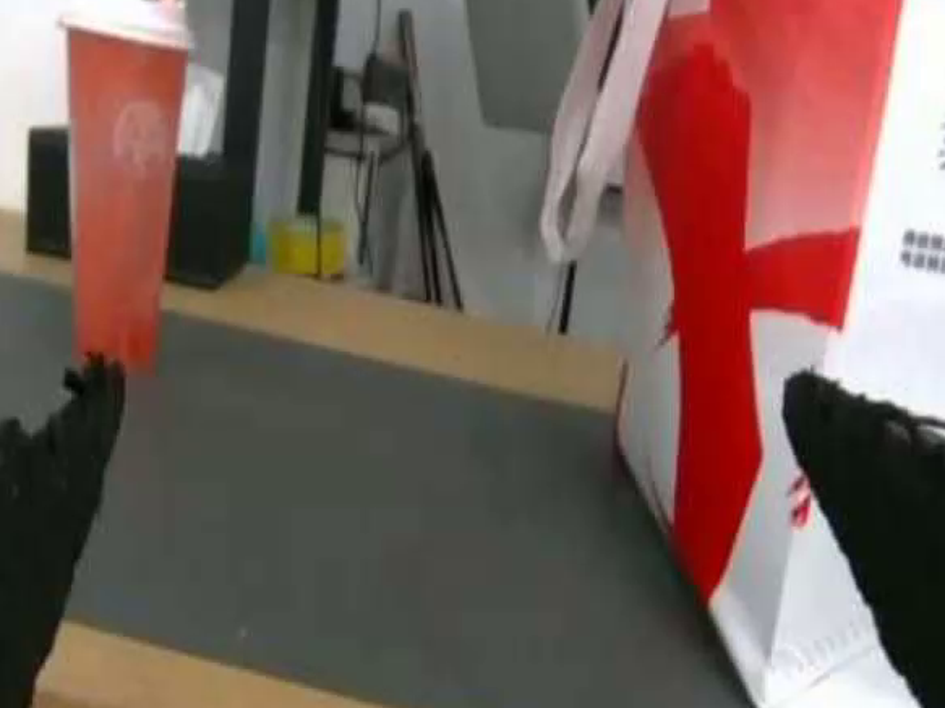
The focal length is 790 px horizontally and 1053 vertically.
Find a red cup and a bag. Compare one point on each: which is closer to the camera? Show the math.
Red cup: pixel (125, 55), depth ≈ 49.4 cm
Bag: pixel (877, 101), depth ≈ 27.1 cm
Compare the depths: 27.1 < 49.4
Answer: bag
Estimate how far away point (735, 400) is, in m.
0.31
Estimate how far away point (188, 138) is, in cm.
80.8
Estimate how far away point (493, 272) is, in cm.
291.4
